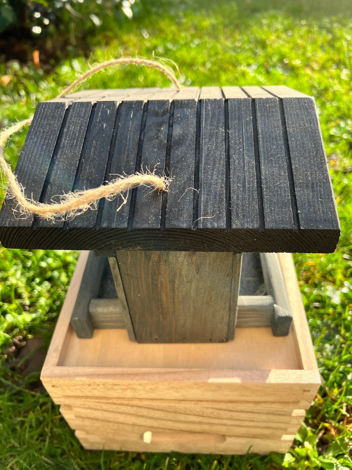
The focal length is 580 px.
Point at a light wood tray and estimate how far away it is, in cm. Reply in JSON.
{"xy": [184, 385], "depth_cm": 35.7}
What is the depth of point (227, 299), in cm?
35.2
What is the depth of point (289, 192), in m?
0.299
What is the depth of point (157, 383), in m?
0.357
